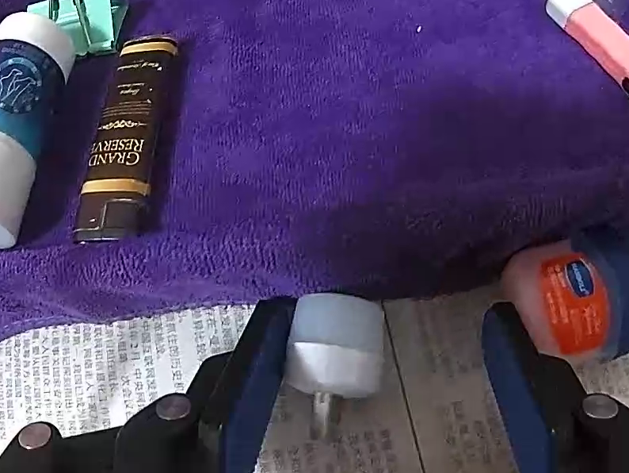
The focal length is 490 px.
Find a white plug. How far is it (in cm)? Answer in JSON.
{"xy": [335, 341], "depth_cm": 10.4}
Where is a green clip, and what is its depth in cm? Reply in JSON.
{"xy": [81, 20], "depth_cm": 15.2}
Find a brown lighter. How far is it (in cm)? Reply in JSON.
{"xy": [125, 139], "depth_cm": 13.2}
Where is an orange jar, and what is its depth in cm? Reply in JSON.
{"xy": [581, 301], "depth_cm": 11.1}
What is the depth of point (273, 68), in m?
0.160
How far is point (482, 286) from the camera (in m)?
0.132
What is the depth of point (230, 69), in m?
0.160
